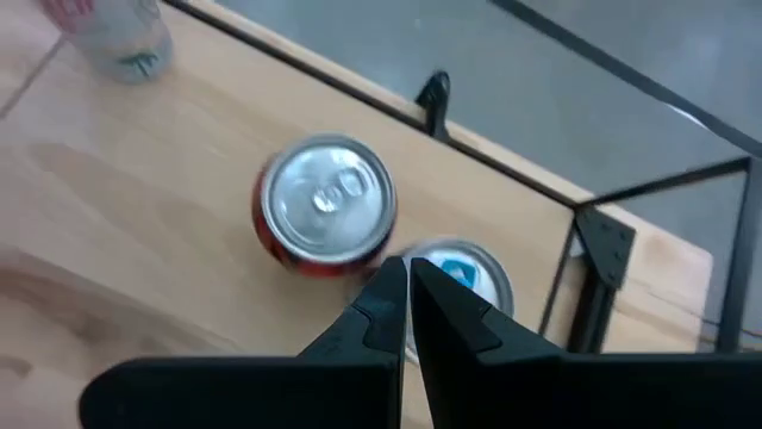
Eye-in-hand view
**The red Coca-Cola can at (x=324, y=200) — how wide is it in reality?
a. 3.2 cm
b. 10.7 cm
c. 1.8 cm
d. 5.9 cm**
d. 5.9 cm

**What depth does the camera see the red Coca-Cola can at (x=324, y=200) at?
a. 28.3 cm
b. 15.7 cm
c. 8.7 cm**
b. 15.7 cm

